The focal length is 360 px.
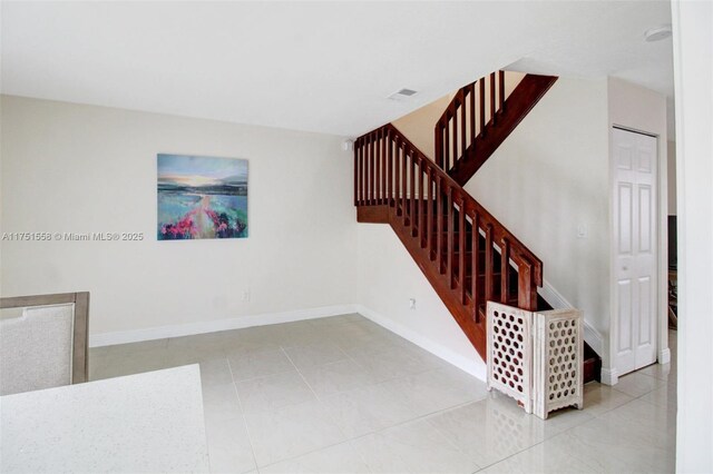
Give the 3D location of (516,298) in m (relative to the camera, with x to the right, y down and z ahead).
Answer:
(1.36, 0.53, 3.03)

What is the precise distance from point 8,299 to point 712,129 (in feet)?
6.99

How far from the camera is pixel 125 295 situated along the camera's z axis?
3887mm

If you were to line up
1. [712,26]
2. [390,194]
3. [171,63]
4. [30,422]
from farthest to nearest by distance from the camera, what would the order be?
[390,194], [171,63], [30,422], [712,26]

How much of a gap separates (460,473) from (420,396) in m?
0.83

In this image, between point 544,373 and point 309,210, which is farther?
point 309,210

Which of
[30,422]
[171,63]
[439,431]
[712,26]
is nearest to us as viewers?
[712,26]

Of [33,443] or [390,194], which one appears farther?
[390,194]

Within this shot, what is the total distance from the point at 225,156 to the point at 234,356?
7.66ft

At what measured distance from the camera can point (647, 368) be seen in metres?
3.16

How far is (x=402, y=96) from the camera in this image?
10.9 ft

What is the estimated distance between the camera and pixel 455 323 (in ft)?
10.8

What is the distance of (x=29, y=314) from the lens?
1334mm

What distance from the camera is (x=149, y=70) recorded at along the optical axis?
2.78m

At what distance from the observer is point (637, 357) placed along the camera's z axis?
123 inches

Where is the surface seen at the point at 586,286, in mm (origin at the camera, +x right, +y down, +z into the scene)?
(1956, 421, 3020)

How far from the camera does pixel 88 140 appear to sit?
3.69 metres

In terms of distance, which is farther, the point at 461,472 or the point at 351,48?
the point at 351,48

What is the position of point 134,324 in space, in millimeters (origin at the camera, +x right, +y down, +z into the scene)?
(-2454, 966, 3922)

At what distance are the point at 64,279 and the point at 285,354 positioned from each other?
239 cm

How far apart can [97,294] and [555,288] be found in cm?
459

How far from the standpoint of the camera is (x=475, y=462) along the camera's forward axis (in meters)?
1.94

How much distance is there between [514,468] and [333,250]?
3525mm
